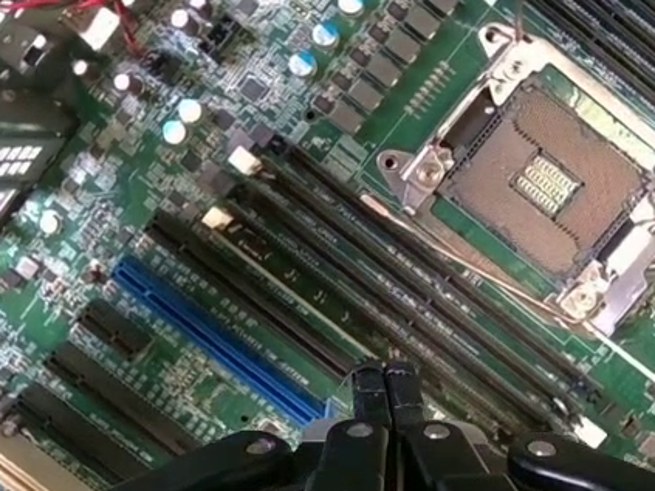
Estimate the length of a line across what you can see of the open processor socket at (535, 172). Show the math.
Physical size: about 8.4 cm
Opposite edges: (455, 108), (650, 266)
Apparent size = sqrt((650 - 455)^2 + (266 - 108)^2) = 251 px
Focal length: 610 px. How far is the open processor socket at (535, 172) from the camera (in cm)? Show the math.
Depth = focal length * physical size / apparent size = 610 * 8.4 / 251 = 20.4 cm
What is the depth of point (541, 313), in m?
0.216
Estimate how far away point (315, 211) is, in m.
0.211
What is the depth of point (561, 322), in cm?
21.3
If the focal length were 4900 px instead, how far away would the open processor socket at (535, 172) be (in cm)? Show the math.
Depth = focal length * physical size / apparent size = 4900 * 8.4 / 251 = 164.0 cm
